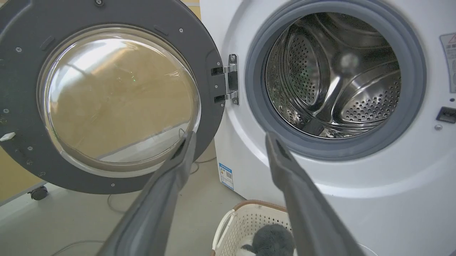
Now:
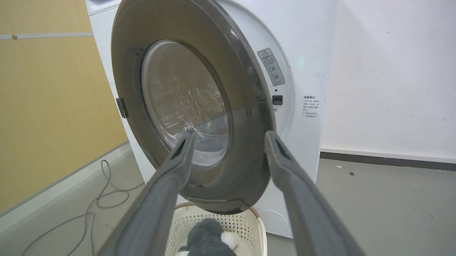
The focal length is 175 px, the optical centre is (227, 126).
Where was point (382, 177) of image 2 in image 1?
out of view
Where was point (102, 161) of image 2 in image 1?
[180, 129]
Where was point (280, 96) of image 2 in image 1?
[453, 111]
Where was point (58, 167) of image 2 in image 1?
[146, 127]
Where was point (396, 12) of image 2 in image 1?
out of view
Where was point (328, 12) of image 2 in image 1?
out of view
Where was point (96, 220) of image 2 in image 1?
hidden
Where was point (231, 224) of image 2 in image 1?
hidden
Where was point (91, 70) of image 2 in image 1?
hidden
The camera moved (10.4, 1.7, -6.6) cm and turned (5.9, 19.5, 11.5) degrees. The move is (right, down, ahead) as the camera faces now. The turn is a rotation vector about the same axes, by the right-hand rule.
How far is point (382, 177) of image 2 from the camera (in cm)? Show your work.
In image 1: out of view, so can't triangulate
Depth by eye: about 77.3 cm
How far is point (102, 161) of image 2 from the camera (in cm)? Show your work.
In image 1: (180, 129)
Lens distortion: small
With the camera's turn undone = (180, 129) rotated by (-5.9, -19.5, -11.5) degrees = (110, 167)
Shift in x = 110 - 102 = 8 px, too small to triangulate
Depth by eye: about 108.2 cm
